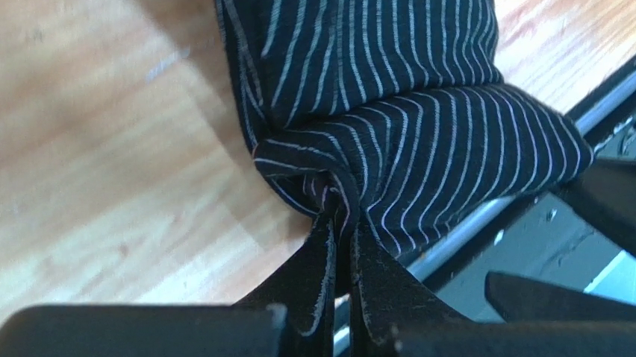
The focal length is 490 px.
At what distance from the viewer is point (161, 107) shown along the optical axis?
122 millimetres

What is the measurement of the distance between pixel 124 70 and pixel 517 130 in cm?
10.6

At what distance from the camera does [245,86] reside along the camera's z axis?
126mm

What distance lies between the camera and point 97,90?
0.369 ft

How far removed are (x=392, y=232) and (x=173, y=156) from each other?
6.7 centimetres

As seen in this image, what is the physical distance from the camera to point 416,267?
0.225m

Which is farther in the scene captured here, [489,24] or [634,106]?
[634,106]

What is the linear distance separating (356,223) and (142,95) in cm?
6.2

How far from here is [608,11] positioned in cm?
20.6

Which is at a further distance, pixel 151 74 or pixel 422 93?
pixel 422 93

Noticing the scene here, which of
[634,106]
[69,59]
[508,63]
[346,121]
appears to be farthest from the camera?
[634,106]

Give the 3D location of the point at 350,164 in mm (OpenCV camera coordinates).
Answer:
(9, -4, 125)

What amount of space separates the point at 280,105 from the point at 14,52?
0.059 m

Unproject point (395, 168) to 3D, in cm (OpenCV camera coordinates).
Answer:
(2.1, -0.3, 13.3)

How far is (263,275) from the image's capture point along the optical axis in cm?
16.6

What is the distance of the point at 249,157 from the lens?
0.142 metres

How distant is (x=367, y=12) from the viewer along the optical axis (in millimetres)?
130

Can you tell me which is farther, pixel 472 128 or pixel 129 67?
pixel 472 128

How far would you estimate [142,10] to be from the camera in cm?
10.9

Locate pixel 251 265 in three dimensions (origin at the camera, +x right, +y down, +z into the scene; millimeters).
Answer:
(-21, 28, 161)

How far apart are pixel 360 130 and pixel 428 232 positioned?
0.152 feet

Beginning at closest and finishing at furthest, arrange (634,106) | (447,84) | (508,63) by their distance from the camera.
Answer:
(447,84)
(508,63)
(634,106)

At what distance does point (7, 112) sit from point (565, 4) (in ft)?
0.636
